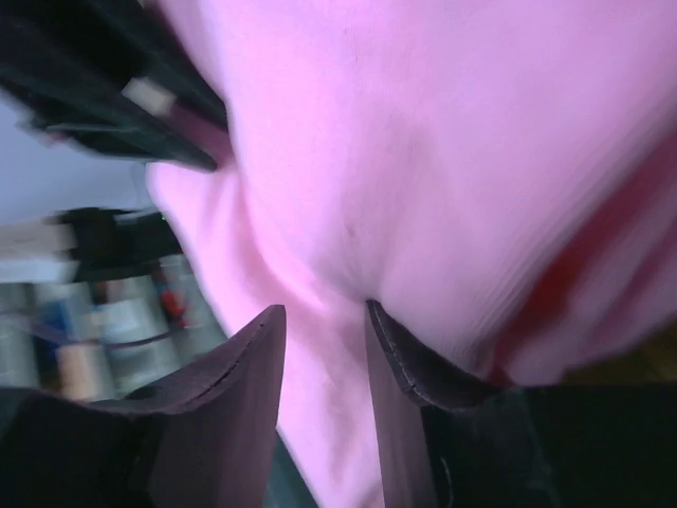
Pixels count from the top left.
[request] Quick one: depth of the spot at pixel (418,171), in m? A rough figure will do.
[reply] I'd say 0.12 metres.
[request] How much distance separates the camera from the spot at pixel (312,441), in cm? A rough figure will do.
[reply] Roughly 18 centimetres.
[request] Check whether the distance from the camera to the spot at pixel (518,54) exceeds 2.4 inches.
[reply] yes
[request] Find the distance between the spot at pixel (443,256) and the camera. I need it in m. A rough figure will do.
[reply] Looks like 0.12 metres.
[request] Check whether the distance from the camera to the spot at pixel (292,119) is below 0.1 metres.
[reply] no
